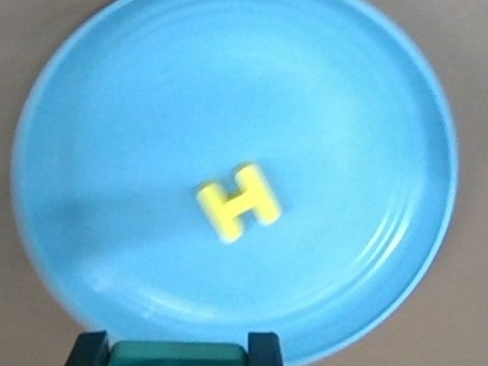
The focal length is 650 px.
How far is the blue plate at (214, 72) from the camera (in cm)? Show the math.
True size ~ 19.6 cm
Edges: (19, 126), (453, 194)
Size in pixels = sqrt((453 - 19)**2 + (194 - 126)**2) = 439 px
Distance from the camera = focal length * true size / size in pixels = 650 * 19.6 / 439 = 29.0 cm
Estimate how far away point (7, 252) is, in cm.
32.3
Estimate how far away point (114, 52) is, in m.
0.280
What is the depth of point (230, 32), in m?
0.282
